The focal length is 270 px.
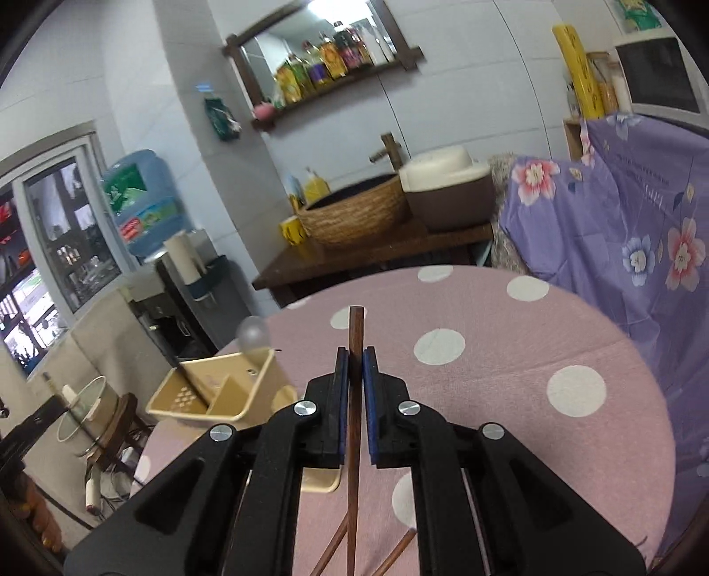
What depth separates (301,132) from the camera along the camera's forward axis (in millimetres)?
1033

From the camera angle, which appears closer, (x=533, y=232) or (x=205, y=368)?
(x=205, y=368)

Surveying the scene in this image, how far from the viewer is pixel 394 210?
30.36 inches

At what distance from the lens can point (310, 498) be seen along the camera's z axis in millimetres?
217

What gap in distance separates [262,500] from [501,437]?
0.06 m

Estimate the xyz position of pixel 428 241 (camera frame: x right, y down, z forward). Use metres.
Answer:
(0.187, -0.114, 0.672)

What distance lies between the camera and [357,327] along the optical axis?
0.13 metres

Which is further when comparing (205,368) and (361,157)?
(361,157)

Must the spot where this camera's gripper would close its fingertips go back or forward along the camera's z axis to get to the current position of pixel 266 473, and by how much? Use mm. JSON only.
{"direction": "back", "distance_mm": 81}

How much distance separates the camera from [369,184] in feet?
3.23

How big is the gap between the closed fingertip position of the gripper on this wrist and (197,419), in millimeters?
135

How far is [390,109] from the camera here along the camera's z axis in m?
0.90

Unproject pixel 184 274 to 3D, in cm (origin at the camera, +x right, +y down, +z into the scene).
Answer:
(-56.8, -3.9, 77.7)

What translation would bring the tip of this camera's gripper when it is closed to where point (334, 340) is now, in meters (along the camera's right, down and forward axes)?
(-0.037, 0.054, 0.324)

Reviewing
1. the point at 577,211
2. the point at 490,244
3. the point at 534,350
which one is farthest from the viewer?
the point at 490,244

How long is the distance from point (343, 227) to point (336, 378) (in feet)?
2.29

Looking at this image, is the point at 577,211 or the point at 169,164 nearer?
the point at 577,211

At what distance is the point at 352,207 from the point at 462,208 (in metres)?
0.29

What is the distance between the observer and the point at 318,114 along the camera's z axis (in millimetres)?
974

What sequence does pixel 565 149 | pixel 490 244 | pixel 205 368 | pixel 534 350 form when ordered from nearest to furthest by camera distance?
1. pixel 205 368
2. pixel 534 350
3. pixel 490 244
4. pixel 565 149

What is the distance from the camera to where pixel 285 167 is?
1.14 metres

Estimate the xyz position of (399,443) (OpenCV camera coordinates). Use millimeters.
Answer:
(12, 44, 67)

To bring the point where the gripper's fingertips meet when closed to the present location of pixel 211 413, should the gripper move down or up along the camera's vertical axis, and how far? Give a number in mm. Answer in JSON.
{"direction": "down", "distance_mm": 76}

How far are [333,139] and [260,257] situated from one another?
57.2 cm

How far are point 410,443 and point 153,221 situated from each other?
1037 mm

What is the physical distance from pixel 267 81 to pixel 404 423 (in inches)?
53.43

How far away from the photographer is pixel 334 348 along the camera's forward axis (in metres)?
0.43
